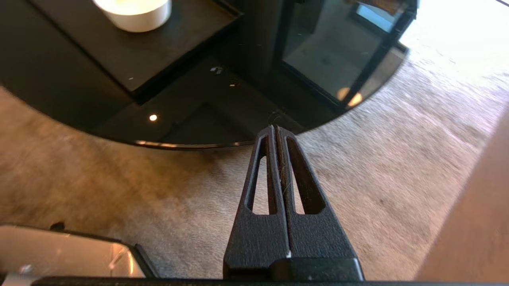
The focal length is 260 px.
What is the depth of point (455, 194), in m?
0.852
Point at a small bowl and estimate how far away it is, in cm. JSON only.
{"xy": [138, 16], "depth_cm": 41.5}
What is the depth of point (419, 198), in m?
0.835
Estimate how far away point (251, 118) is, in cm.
39.2
